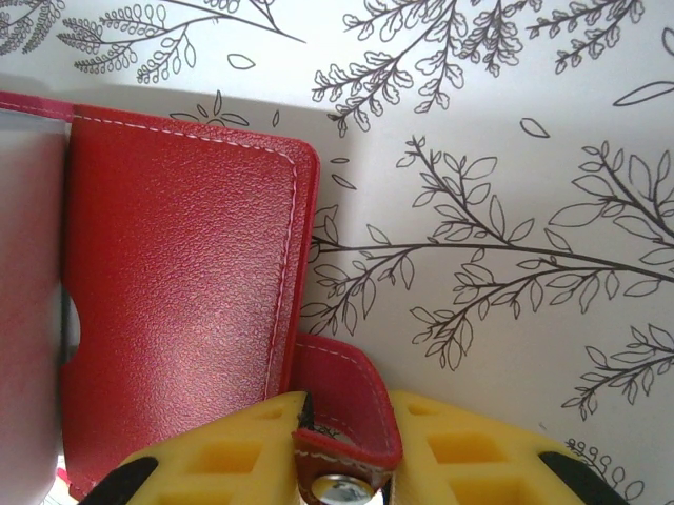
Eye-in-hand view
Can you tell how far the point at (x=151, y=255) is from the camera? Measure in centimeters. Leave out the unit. 8.8
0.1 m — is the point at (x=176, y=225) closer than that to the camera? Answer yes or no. yes
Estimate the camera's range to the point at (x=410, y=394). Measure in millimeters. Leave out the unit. 86
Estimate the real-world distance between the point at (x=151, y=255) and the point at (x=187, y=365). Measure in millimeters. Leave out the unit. 26
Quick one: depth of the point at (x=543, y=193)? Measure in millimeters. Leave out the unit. 76
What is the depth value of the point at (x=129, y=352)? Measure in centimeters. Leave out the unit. 9.5
